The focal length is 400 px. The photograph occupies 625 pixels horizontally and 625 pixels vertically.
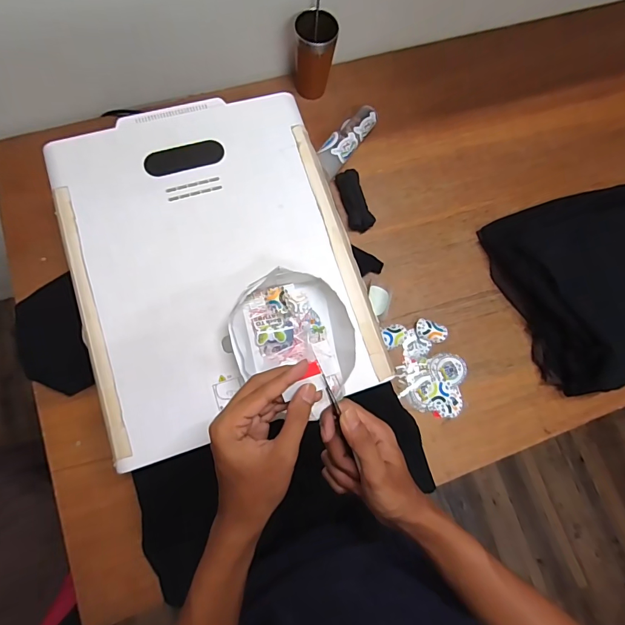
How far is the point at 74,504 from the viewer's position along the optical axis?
63.6 cm

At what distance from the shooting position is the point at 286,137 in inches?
25.21

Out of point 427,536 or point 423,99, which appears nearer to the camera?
point 427,536

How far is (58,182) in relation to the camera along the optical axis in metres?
0.60

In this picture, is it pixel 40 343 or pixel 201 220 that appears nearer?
pixel 201 220

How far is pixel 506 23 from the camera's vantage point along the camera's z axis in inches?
38.68

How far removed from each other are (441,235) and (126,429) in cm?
66.7

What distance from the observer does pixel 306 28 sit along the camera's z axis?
75.9cm

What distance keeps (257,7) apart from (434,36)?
0.42 metres

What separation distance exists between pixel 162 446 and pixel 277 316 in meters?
0.23

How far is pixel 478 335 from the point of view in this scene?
0.78m

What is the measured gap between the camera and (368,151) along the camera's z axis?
33.77 inches

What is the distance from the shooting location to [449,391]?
74.4 cm

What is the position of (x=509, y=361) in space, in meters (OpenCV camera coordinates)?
(0.383, 0.095, 0.771)

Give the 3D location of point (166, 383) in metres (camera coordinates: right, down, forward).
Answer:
(-0.200, 0.098, 0.544)

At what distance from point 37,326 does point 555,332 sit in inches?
36.60

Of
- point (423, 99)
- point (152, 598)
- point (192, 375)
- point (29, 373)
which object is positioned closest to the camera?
point (192, 375)

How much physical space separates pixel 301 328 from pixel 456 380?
0.36 meters

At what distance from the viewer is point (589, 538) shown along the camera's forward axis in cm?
147.6

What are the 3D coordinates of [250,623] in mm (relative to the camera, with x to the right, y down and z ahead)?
(-62, 310, 396)

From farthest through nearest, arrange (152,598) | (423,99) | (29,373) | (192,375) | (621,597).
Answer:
1. (621,597)
2. (423,99)
3. (29,373)
4. (152,598)
5. (192,375)

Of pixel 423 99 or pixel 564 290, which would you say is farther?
pixel 423 99

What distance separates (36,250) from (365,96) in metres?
0.76
